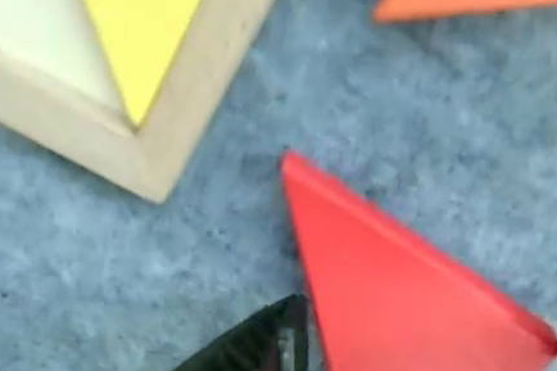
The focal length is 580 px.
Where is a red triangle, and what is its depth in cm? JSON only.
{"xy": [430, 351], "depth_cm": 11.4}
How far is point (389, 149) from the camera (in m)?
0.112
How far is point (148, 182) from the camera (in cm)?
10.7
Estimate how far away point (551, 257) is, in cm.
12.0
